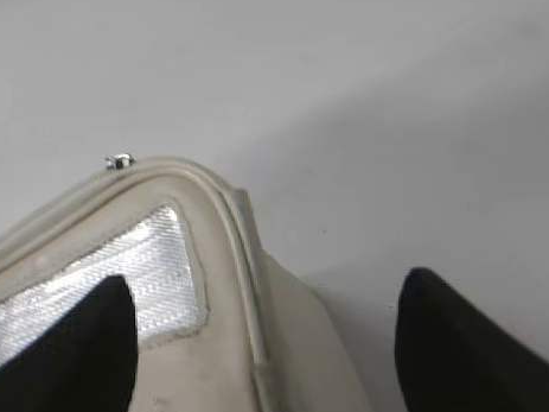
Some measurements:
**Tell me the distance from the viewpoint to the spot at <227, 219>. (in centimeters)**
14.2 centimeters

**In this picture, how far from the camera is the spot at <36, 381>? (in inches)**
3.2 inches

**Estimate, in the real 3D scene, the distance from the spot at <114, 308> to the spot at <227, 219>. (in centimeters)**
4.3 centimeters

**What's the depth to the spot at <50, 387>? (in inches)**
3.1 inches

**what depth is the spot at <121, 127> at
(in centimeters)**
38.1 centimeters

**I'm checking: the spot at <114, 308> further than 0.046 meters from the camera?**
yep

